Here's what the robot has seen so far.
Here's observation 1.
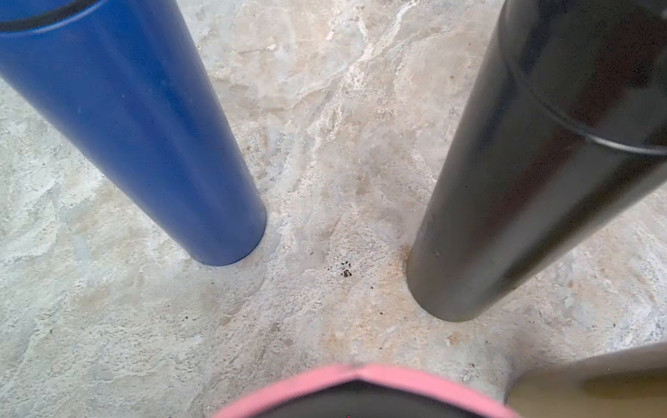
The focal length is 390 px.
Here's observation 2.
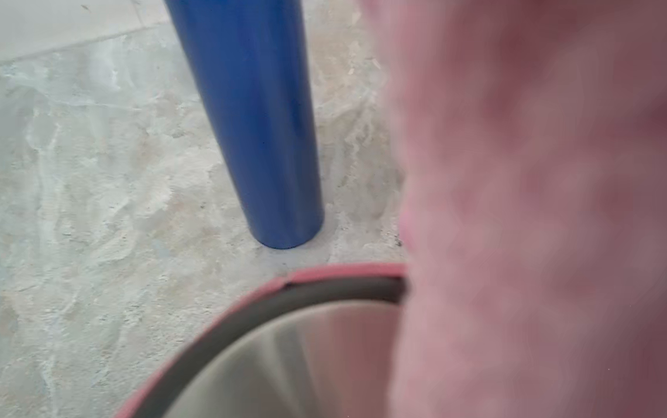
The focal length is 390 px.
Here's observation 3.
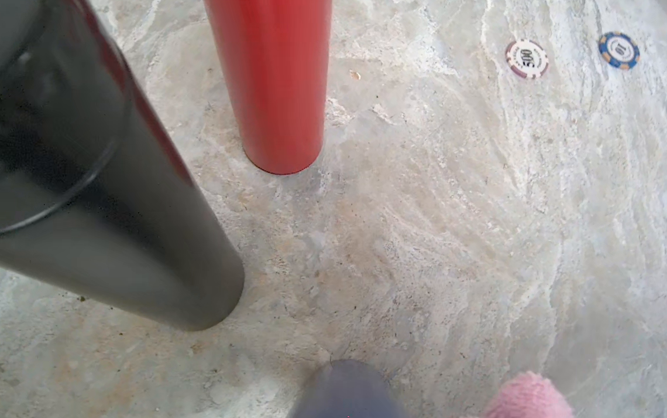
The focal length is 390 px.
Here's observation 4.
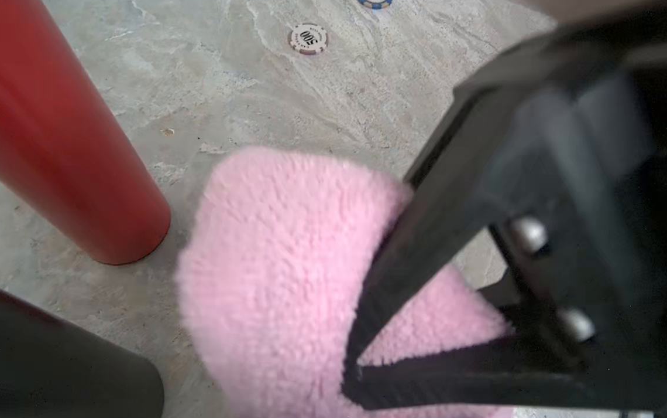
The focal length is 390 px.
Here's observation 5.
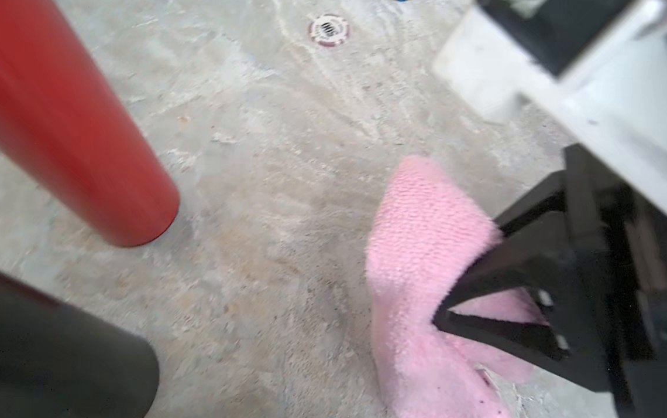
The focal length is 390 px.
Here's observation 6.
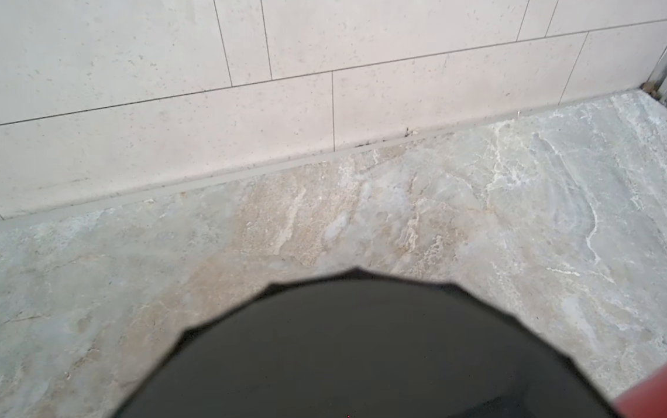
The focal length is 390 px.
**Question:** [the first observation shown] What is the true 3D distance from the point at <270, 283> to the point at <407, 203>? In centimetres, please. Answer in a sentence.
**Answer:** I'd say 11.3 cm.

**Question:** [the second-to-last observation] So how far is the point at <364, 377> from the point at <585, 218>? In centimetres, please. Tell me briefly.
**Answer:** Just about 17.6 cm.

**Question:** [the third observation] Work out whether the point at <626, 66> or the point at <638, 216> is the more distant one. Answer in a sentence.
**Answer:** The point at <626, 66> lies farther out.

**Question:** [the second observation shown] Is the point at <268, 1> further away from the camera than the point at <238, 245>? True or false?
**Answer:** False

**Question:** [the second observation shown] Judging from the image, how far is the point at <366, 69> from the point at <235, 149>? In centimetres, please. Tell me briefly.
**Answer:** About 24.5 cm, straight-line.

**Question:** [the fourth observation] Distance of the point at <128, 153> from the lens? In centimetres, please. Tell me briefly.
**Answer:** 24.5 cm, roughly.

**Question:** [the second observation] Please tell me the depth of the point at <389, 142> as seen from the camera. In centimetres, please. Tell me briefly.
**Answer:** 36.8 cm or so.

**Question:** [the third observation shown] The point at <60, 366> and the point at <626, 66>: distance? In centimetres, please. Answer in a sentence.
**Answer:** My estimate is 51.6 cm.

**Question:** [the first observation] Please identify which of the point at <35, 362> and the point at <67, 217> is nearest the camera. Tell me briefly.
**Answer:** The point at <35, 362>, by the look of it.

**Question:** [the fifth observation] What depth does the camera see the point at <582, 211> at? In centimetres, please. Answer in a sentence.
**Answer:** The camera is 12.7 cm from the point at <582, 211>.

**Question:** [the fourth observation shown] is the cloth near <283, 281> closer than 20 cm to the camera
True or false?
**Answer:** True

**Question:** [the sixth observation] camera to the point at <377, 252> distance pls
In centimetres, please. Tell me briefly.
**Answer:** 32.9 cm.

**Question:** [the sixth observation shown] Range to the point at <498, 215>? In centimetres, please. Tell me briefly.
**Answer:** Somewhere near 35.0 cm.

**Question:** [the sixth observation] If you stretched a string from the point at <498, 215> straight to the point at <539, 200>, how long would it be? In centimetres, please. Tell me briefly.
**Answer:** About 4.8 cm.

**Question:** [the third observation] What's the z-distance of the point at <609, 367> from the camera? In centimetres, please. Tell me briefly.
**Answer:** Maybe 27.2 cm.

